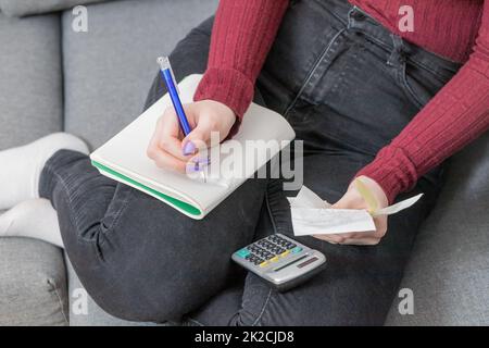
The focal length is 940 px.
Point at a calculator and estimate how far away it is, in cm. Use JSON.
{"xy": [280, 261], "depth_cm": 107.0}
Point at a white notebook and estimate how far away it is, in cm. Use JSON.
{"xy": [177, 184], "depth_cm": 106.1}
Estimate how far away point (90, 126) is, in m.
1.43
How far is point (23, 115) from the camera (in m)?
1.43
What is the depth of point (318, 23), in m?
1.25
